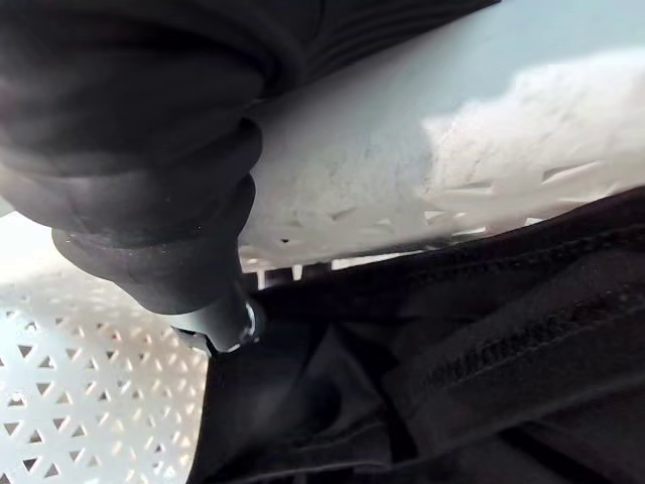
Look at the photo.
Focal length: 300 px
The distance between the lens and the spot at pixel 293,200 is 3.3 in.
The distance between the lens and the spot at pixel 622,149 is 2.6 in.
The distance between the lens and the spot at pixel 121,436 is 5.9 in.
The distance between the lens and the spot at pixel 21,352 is 4.7 in.
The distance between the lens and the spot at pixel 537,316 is 3.2 in.
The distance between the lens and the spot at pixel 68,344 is 5.4 in.
